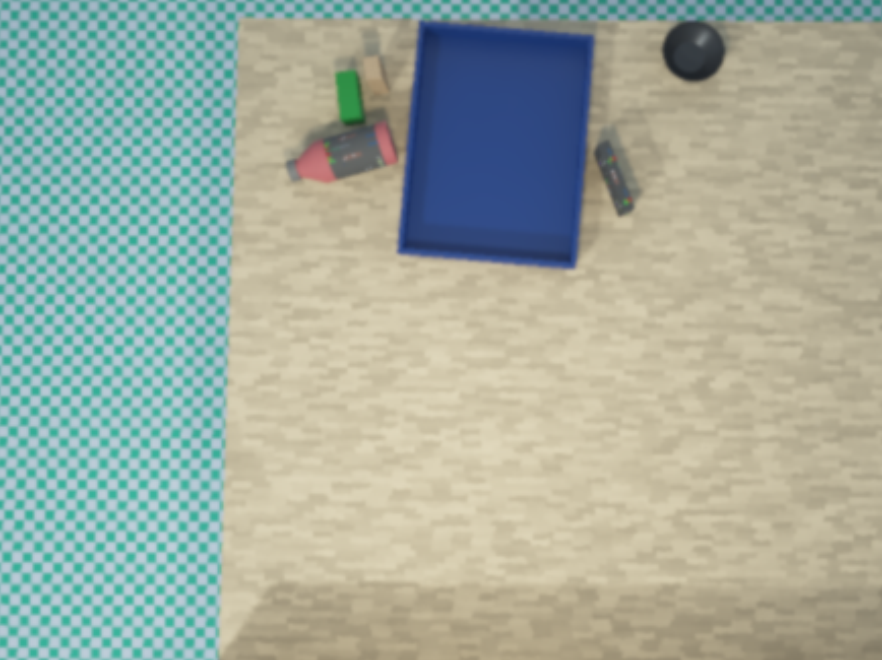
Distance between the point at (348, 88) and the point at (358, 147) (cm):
9.0
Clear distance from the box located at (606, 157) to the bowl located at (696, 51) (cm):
13.3
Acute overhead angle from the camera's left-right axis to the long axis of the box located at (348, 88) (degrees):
82
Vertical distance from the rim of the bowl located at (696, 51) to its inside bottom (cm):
2.3
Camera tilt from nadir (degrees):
5
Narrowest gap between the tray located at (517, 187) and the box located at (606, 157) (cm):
1.4
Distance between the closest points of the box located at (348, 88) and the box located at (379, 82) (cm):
1.6
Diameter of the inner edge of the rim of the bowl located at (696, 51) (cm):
8.4
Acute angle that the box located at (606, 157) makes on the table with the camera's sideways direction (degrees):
69
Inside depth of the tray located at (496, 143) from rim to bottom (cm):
3.2
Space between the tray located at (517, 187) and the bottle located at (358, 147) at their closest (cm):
1.1
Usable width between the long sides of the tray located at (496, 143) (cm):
22.6
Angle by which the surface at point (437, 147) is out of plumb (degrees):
90
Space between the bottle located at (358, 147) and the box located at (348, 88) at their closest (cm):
1.3
